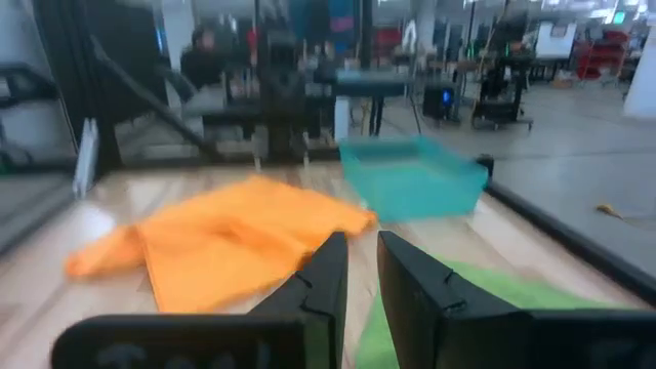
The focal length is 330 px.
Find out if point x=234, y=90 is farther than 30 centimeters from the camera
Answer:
Yes.
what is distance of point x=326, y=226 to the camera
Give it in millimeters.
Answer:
467 millimeters.
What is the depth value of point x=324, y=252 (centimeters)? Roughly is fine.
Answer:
9 centimeters.
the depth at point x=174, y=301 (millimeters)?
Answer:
336 millimeters.
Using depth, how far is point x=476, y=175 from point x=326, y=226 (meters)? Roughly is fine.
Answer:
0.24 meters.
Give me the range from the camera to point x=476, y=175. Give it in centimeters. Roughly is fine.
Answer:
51 centimeters.
